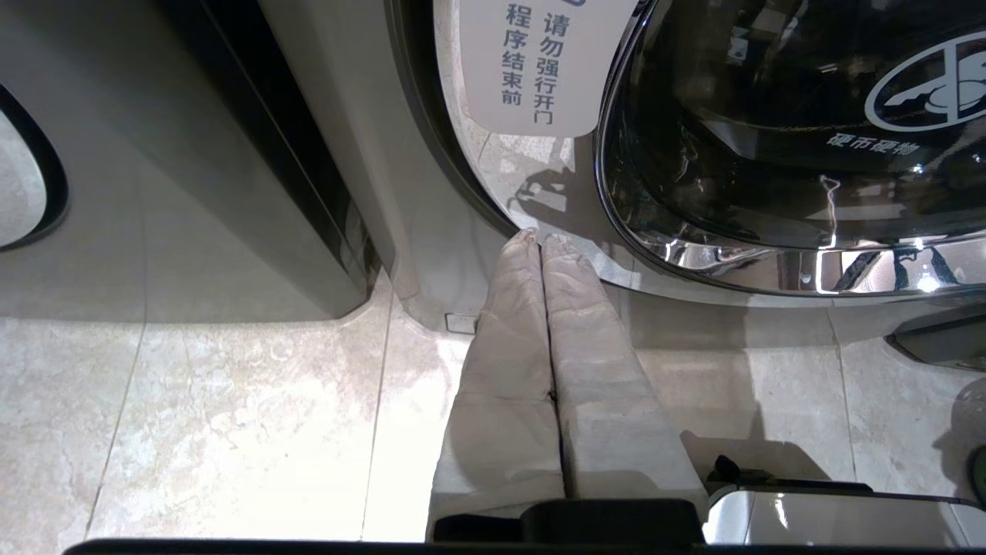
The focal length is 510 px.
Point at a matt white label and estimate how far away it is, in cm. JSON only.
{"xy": [531, 68], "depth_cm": 17.4}
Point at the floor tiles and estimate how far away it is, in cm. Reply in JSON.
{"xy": [231, 415], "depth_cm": 67.3}
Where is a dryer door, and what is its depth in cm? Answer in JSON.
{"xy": [771, 153], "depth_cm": 25.1}
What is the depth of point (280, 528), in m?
0.640
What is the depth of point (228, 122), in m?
0.290
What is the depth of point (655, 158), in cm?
26.0
